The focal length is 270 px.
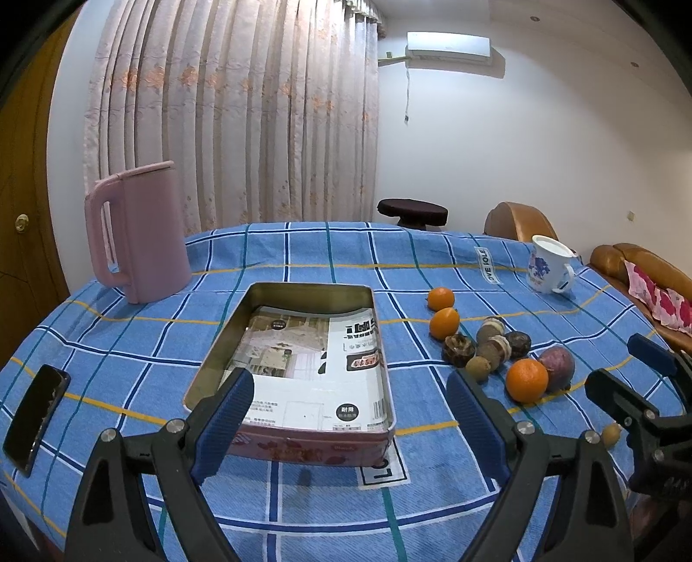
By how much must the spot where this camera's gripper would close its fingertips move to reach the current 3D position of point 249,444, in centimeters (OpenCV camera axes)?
(-6.8, 6.6, 2.3)

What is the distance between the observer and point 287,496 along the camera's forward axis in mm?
142

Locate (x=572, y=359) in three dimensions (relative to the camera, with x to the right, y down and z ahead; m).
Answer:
(0.241, 0.066, 0.205)

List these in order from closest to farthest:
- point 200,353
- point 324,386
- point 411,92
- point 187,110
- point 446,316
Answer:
point 324,386 < point 200,353 < point 446,316 < point 187,110 < point 411,92

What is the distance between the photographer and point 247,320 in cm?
30.4

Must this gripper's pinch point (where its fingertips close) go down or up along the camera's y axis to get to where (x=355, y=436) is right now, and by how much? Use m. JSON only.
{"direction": "down", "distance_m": 0.050}

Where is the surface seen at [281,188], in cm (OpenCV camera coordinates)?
(-37.7, -61.8, 138.4)

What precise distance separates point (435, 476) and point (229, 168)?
1370mm

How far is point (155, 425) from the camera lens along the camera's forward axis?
0.168m

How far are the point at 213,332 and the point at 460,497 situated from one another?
307 millimetres

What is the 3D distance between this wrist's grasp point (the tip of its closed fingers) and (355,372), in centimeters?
12.8

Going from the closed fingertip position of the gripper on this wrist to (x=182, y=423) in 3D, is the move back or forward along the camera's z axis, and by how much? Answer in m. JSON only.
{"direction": "back", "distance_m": 0.065}

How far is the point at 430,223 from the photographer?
2.091m

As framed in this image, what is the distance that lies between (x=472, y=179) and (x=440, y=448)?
2.683 m

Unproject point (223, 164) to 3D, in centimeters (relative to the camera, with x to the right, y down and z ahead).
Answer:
(-60.4, -64.4, 107.0)

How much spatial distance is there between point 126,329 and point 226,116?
1.166 meters

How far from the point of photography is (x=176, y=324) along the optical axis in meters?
0.295

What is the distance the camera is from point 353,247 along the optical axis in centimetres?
47.8

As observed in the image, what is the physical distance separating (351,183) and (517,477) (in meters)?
2.375

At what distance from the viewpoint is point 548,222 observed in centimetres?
119.1

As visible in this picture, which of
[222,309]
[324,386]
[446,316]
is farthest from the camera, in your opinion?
[222,309]

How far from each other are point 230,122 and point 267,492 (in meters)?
1.381

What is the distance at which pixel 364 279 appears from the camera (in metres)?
0.431

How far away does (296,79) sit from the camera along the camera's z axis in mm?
1161

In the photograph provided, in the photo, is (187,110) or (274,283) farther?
(187,110)

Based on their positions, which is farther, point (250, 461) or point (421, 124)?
point (421, 124)

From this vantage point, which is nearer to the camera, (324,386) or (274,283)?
(324,386)
